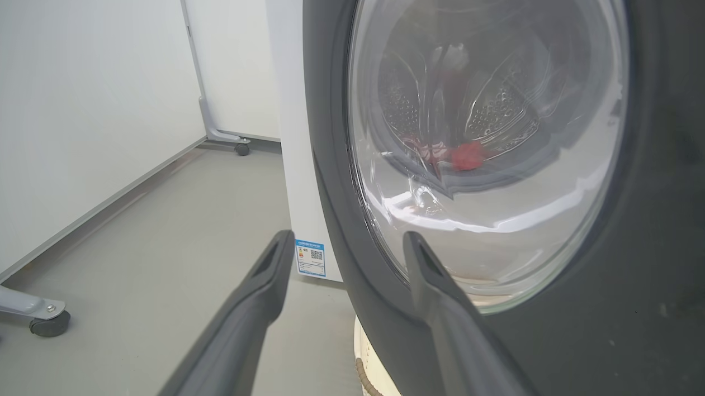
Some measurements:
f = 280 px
Find which of the spot at pixel (182, 229) and the spot at pixel (55, 324) lies farther from the camera. Answer: spot at pixel (182, 229)
Find which of the spot at pixel (66, 346) and the spot at pixel (288, 123) lies farther from the camera. Answer: spot at pixel (66, 346)
Find which of the spot at pixel (151, 380) and the spot at pixel (148, 234) lies farther from the camera. Answer: spot at pixel (148, 234)
What's the z-distance of the spot at pixel (137, 368) from the camera, in cm? Leave out the unit. Answer: 48.8
